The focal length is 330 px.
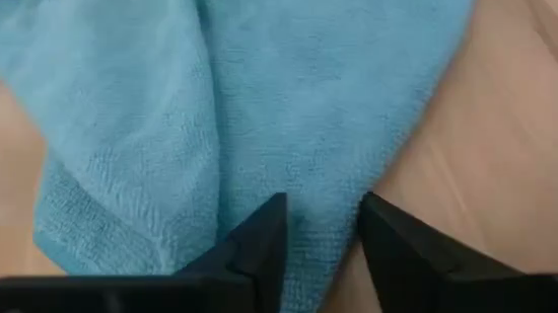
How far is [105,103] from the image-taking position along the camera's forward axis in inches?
5.78

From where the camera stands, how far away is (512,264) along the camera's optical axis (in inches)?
3.45

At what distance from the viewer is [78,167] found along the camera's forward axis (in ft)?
0.439

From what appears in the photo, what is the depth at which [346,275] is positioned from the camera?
102 millimetres

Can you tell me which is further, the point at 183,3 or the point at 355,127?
the point at 183,3

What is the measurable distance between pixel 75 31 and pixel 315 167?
152 millimetres

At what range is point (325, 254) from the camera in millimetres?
103

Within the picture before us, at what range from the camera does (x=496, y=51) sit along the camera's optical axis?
0.366 ft

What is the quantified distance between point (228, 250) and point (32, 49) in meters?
0.191

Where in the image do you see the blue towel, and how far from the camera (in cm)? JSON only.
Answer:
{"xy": [302, 87], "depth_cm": 12.8}

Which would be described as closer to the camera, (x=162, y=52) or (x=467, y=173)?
(x=467, y=173)

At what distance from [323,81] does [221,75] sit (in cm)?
4.6

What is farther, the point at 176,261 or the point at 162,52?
the point at 162,52

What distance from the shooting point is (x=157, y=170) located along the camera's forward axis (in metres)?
0.124

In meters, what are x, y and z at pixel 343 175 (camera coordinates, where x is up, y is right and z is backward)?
(-0.006, 0.022, -0.109)

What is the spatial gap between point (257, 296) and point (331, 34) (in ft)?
0.349

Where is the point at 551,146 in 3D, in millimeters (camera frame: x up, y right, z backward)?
(3, 83, -95)

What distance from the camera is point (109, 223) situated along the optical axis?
12.8cm
